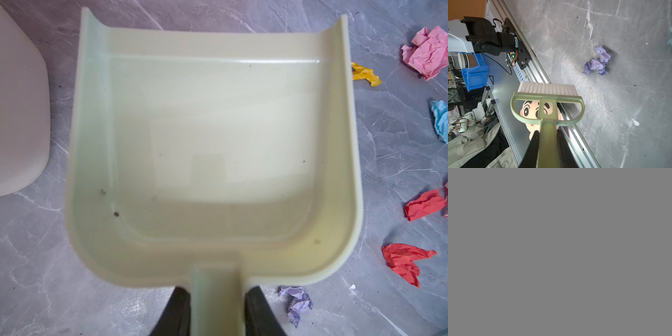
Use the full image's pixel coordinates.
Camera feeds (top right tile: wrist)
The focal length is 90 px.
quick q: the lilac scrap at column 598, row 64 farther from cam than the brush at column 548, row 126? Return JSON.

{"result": true}

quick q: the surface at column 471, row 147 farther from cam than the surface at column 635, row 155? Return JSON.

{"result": true}

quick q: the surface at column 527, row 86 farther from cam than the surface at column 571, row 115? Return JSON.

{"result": false}

